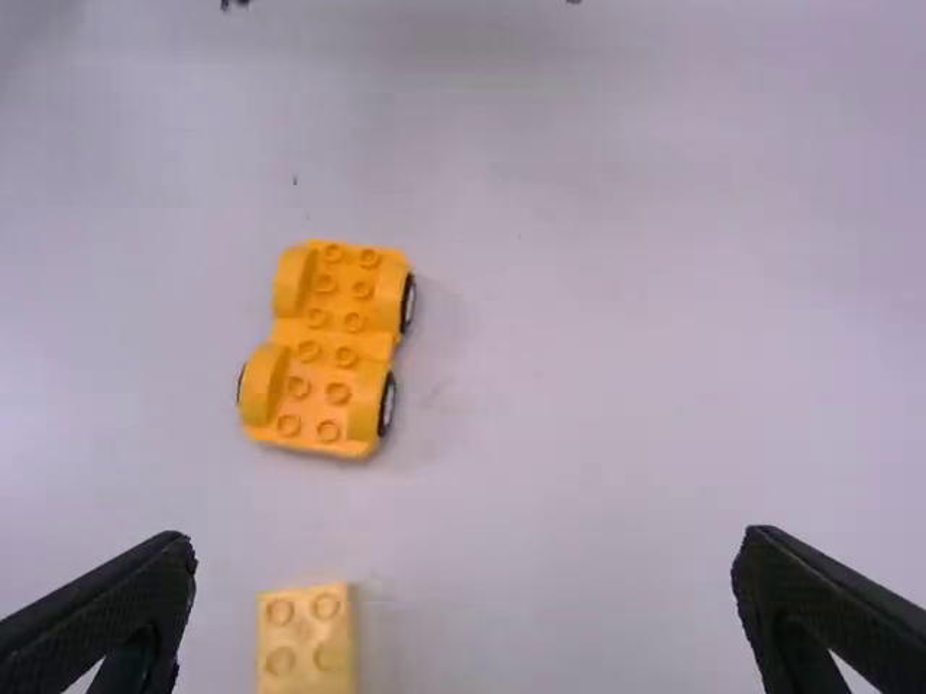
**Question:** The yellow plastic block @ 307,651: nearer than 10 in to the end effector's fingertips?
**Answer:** yes

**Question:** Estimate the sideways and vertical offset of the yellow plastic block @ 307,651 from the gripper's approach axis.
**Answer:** 2.2 in to the left / 4.1 in down

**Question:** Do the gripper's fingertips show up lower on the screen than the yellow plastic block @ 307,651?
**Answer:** no

